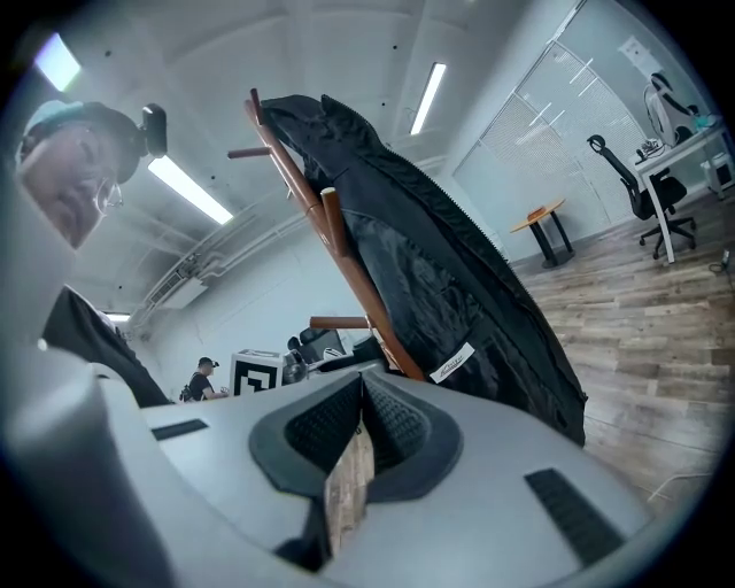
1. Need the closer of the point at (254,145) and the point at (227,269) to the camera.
point at (254,145)
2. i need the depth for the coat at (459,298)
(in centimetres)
17.3
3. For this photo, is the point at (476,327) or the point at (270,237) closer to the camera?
point at (476,327)
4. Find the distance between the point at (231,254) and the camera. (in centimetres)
257.5
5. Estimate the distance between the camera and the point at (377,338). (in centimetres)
24.1
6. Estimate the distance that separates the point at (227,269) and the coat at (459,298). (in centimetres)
358.8
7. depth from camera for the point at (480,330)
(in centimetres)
16.5
